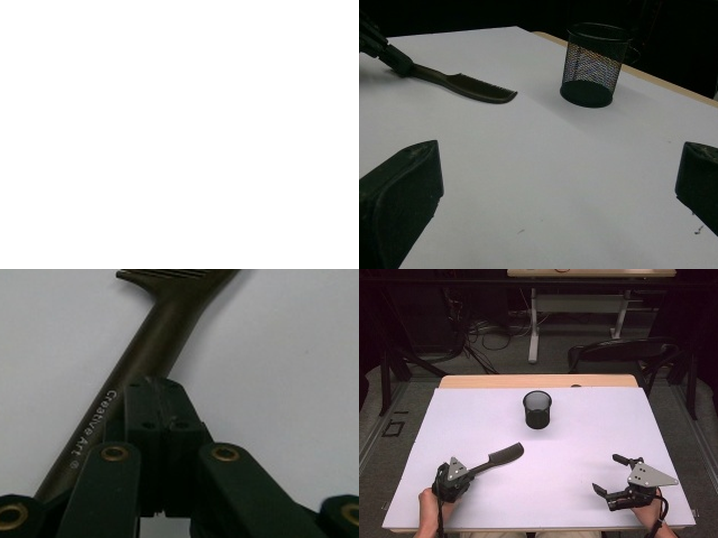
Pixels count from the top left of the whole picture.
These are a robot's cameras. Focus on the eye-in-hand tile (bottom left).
[request] Please report the distance between the lens and the comb at [164, 330].
[reply] 114 millimetres
[request] Estimate how far the spot at [191, 369] lies from the comb at [164, 330] in the physical scene.
[reply] 19 millimetres
[request] What's the 3D distance the spot at [119, 504] to the spot at [309, 298]?
[reply] 124 millimetres
[request] What is the distance between the camera and the spot at [191, 369]?
[reply] 125 millimetres
[request] How much distance separates the camera from the spot at [309, 298]?
[reply] 143 millimetres
[request] I want to know how far the spot at [101, 377] is from the camera.
[reply] 124 millimetres
[request] distance from camera to the spot at [214, 406]?
[reply] 120 millimetres
[request] Between the spot at [101, 377] and the spot at [214, 406], how far is it?
[reply] 45 millimetres
